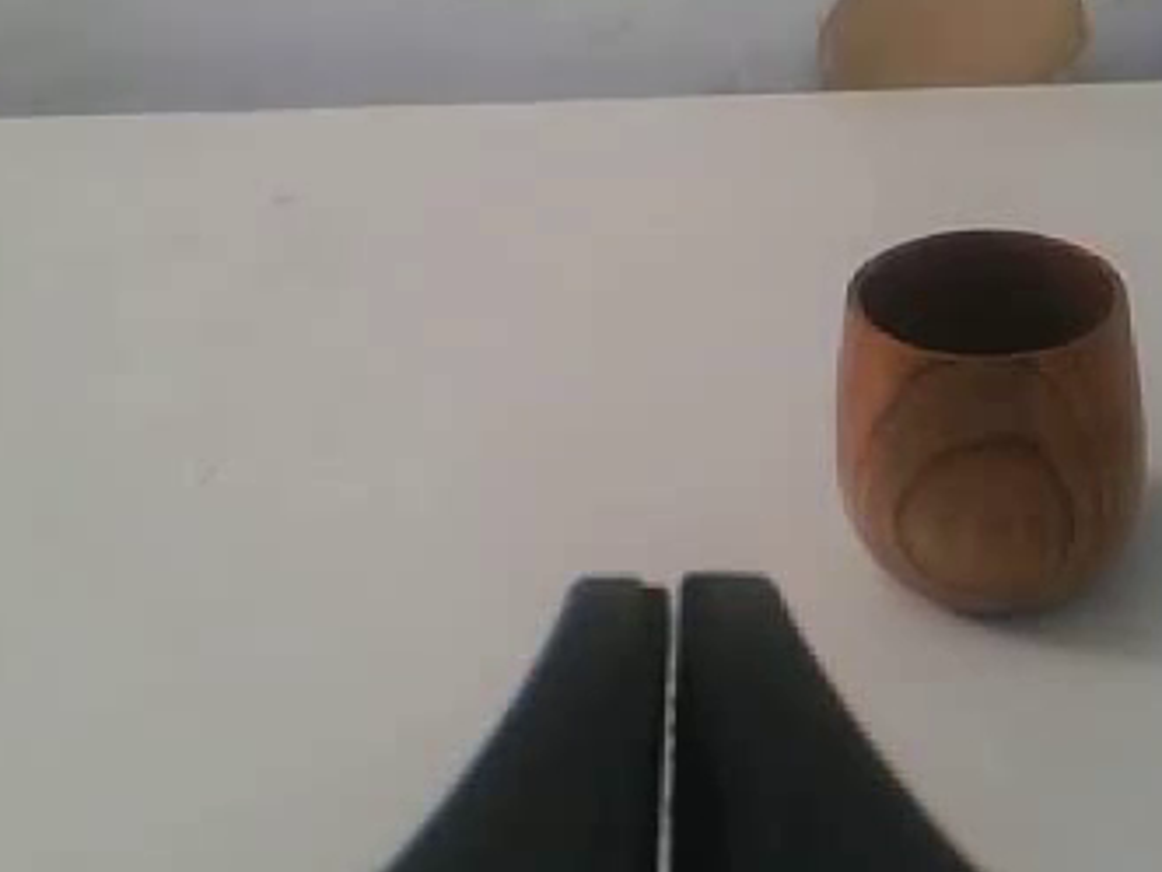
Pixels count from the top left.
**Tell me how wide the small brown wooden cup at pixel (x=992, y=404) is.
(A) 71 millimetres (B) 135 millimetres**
A

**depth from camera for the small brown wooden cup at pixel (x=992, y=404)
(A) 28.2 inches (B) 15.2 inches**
B

